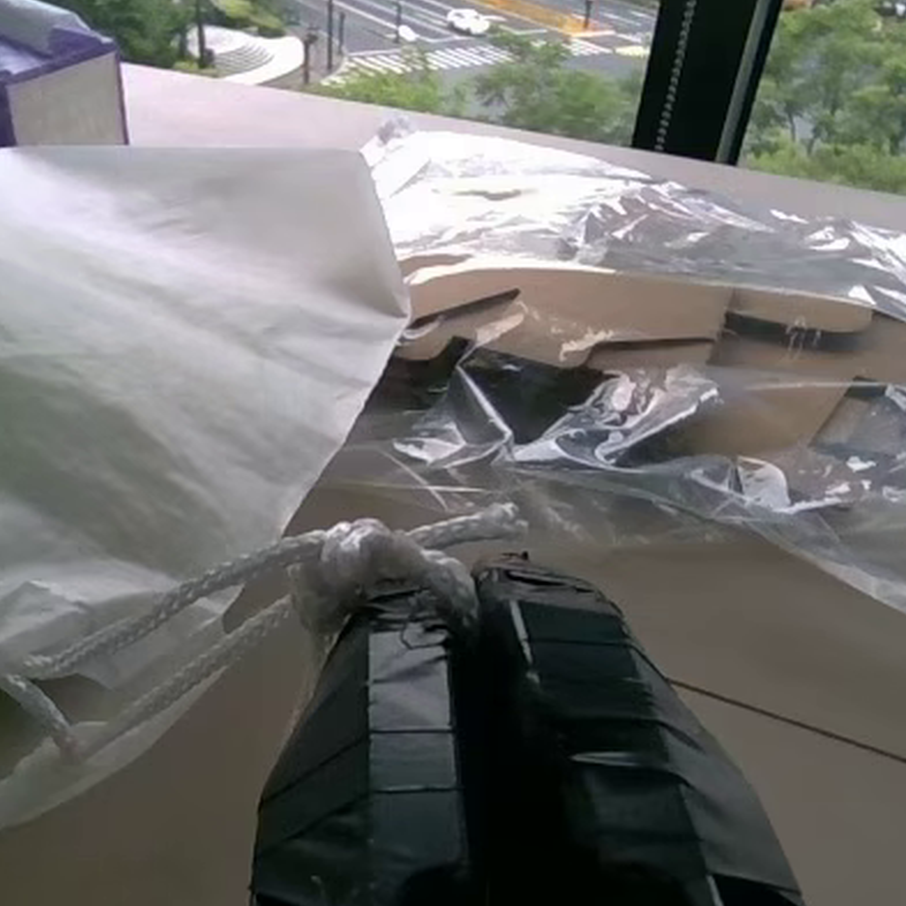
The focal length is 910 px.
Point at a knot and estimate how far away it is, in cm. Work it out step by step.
Location: (365, 554)
Opposite edges: (291, 578), (466, 572)
Span in the image = √((466 - 291)² + (578 - 572)²) = 175 px
Actual span ≈ 1.8 cm
Distance from the camera = focal length × actual span / span in the image = 910 × 1.8 / 175 = 9.4 cm
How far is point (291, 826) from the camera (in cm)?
6.0
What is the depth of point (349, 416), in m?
0.197
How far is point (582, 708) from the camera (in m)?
0.067
